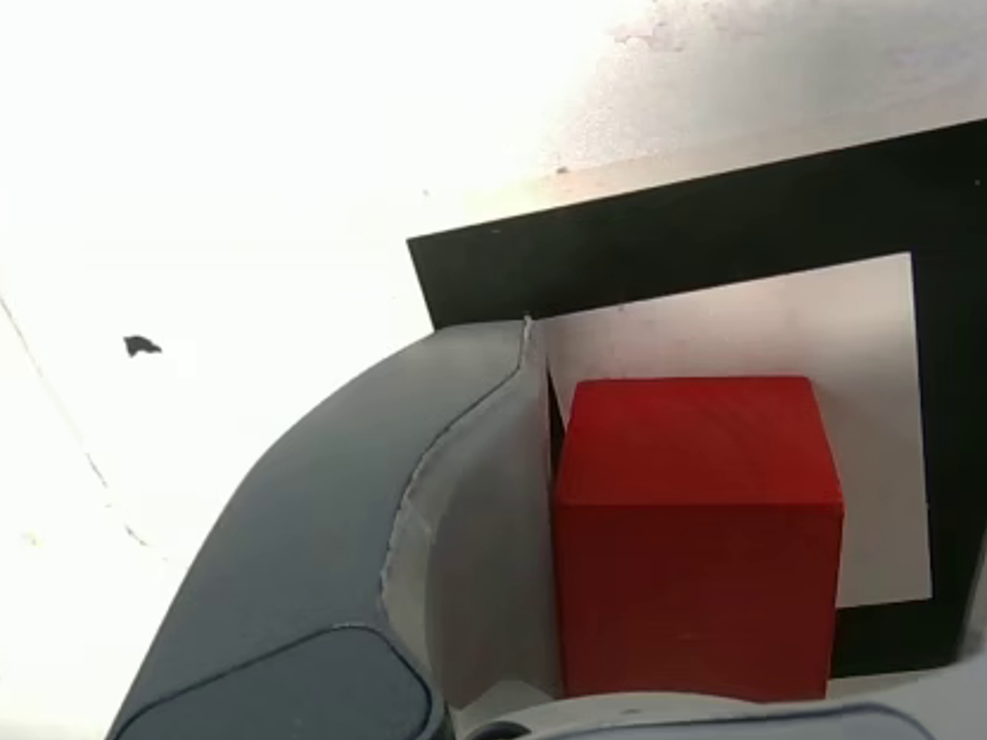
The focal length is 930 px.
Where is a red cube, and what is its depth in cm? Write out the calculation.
Position in the image: (698, 504)
Endpoints: (556, 539), (841, 539)
Size in pixels = 841 - 556 = 285 px
Physical size ≈ 3.9 cm
Depth = focal length × physical size / size in pixels = 930 × 3.9 / 285 = 12.7 cm
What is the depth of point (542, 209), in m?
0.151
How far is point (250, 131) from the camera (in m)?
0.150
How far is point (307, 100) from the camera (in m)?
0.147
